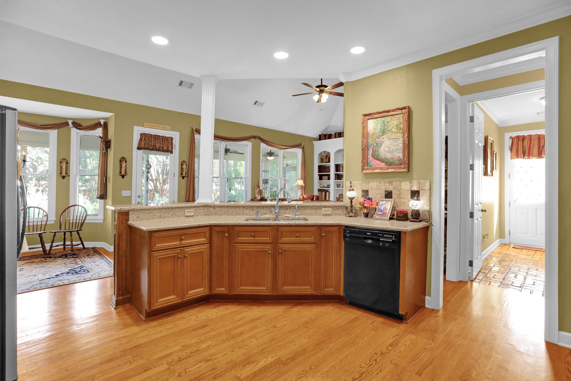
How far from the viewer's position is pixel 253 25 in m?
2.83

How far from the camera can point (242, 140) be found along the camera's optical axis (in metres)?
7.40

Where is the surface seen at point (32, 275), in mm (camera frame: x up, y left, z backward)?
(-1237, 3679, -4219)

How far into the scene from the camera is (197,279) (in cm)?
317

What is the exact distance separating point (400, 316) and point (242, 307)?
1.64 meters

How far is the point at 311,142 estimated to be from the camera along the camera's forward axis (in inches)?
358

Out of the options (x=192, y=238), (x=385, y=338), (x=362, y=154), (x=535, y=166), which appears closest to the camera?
(x=385, y=338)

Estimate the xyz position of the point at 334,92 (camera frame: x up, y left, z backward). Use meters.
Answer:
(1.93, -0.96, -5.69)

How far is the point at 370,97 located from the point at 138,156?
473 cm

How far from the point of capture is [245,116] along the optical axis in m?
7.25

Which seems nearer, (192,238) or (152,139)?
(192,238)

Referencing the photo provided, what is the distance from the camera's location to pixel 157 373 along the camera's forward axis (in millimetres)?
2047

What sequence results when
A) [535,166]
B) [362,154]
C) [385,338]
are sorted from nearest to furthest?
[385,338]
[362,154]
[535,166]

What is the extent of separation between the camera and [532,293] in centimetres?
365

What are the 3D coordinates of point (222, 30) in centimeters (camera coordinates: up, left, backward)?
(161, 63, -291)

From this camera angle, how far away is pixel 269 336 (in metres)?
2.59

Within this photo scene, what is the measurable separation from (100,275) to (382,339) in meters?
3.98

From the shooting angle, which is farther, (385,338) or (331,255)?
(331,255)

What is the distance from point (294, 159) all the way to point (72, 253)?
5841 millimetres

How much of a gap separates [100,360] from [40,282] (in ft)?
8.57

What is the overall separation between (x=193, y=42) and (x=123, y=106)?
3.40 metres

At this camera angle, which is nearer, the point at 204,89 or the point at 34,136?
the point at 204,89

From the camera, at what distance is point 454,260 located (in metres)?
4.09
